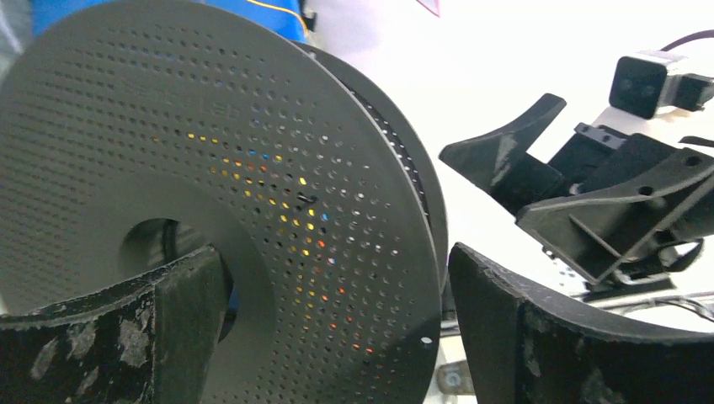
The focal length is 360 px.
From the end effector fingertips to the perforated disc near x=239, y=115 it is 0.064 m.
